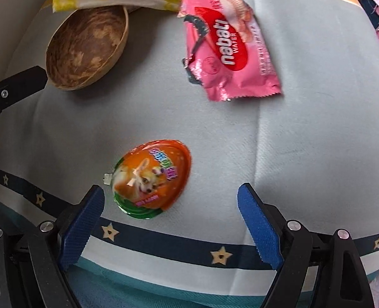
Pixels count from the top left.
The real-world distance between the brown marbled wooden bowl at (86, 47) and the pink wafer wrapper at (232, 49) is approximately 16 centimeters.
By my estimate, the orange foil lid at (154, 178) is 13 centimeters from the camera.
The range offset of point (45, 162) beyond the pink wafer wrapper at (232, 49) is 4 centimeters.
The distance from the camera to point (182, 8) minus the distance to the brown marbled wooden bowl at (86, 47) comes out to -4 centimeters.
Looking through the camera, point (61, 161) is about 16 centimeters away.
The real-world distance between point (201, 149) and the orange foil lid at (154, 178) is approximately 4 centimeters.
